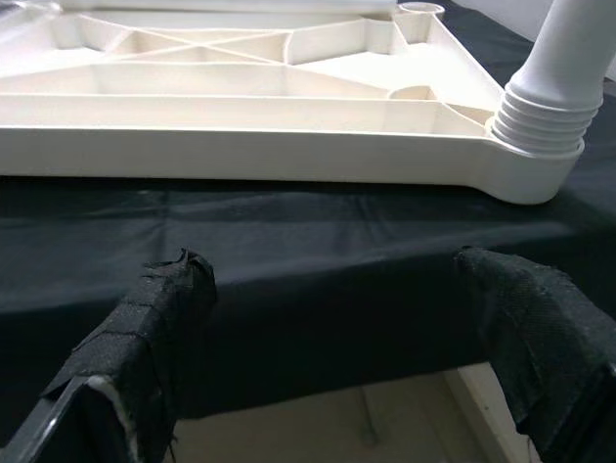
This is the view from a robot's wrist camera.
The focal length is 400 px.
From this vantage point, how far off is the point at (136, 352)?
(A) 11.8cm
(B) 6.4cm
(B) 6.4cm
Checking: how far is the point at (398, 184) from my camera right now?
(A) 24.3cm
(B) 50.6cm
(A) 24.3cm
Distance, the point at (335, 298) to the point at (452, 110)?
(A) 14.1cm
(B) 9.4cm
(A) 14.1cm
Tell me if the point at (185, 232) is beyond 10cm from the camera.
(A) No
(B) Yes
(B) Yes
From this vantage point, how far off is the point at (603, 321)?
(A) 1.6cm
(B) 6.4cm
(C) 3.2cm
(B) 6.4cm
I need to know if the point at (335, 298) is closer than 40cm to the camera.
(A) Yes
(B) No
(A) Yes
